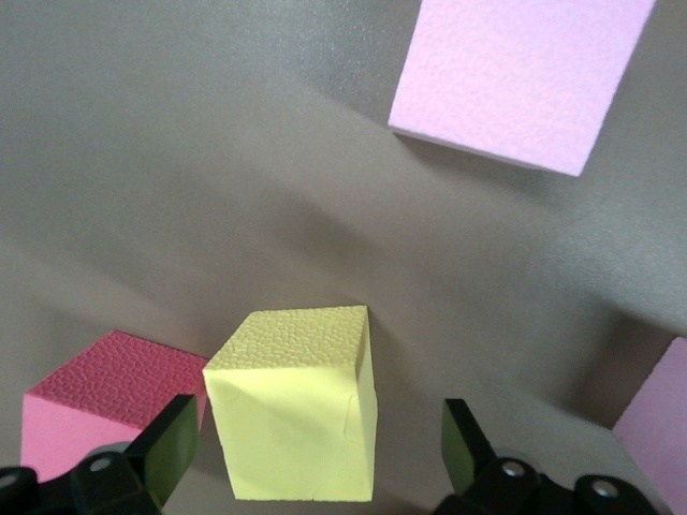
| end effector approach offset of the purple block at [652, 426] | 29 mm. |
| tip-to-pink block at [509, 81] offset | 57 mm right, 118 mm up and 36 mm back. |
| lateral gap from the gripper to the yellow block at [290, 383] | 11 mm left. |
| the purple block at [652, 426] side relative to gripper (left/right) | Right. |
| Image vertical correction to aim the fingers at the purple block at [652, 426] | Down. |
